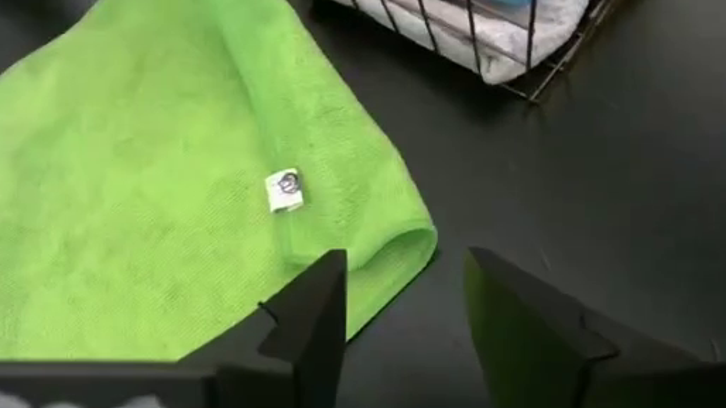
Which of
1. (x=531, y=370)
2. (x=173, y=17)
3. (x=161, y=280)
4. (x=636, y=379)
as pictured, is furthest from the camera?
(x=173, y=17)

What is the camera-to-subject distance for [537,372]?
0.072 metres

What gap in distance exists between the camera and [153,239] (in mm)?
245

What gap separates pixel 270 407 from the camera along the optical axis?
1.91 inches

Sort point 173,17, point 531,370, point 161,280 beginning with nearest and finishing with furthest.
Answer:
1. point 531,370
2. point 161,280
3. point 173,17

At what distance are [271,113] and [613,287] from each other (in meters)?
0.182

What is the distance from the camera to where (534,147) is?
23.1 cm

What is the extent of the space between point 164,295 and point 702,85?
0.292 m

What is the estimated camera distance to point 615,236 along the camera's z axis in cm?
20.7

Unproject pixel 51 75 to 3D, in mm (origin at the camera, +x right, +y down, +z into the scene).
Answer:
(-216, -89, 311)

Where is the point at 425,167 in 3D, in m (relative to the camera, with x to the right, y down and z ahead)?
(0.032, -0.019, 0.236)

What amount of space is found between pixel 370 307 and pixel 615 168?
134 millimetres

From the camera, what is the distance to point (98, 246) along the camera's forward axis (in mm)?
248

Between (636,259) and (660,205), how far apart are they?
1.17 inches

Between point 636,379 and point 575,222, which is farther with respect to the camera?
point 575,222

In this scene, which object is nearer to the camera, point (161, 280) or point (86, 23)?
point (161, 280)

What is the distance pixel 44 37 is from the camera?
330mm

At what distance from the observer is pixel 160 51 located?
0.995 feet

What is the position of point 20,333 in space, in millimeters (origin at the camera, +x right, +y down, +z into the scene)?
(-177, 67, 235)

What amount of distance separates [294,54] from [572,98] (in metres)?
0.148

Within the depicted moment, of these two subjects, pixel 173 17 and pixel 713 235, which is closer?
pixel 713 235

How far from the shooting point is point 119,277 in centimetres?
23.9

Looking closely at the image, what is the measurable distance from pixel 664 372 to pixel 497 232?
17.3 cm
